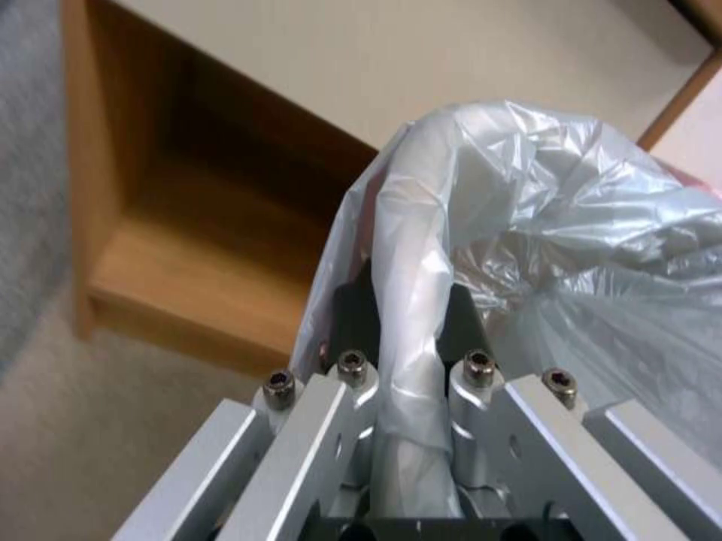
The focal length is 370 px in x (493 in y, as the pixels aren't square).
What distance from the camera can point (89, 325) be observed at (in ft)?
1.21

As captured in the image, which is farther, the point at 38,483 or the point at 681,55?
the point at 38,483

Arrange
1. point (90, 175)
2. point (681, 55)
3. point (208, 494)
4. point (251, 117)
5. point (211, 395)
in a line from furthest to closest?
point (251, 117), point (211, 395), point (90, 175), point (681, 55), point (208, 494)

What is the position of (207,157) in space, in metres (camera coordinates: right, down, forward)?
(-0.207, -0.115, 0.495)

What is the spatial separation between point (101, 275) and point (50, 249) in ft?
0.39

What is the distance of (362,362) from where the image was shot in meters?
0.10

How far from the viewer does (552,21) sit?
0.722 ft

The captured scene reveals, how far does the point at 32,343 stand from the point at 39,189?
0.17 m

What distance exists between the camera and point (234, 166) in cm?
51.1

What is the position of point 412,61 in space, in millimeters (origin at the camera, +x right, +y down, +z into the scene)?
(33, -100, 234)

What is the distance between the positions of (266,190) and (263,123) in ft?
0.32

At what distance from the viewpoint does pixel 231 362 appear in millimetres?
414

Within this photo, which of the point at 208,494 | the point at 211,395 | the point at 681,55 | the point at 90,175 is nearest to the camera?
the point at 208,494

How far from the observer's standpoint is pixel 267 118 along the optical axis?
56.0 centimetres

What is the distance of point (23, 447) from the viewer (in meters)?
0.31

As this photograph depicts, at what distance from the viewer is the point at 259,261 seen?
0.45 m

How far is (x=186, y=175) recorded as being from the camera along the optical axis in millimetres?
461

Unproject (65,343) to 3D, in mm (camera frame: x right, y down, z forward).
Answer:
(-296, 55, 364)

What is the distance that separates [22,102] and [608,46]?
2.163ft

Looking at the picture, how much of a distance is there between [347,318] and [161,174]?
1.361ft

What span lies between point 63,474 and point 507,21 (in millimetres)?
431

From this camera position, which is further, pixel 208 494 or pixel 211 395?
pixel 211 395

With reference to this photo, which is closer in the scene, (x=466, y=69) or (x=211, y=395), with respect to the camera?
(x=466, y=69)
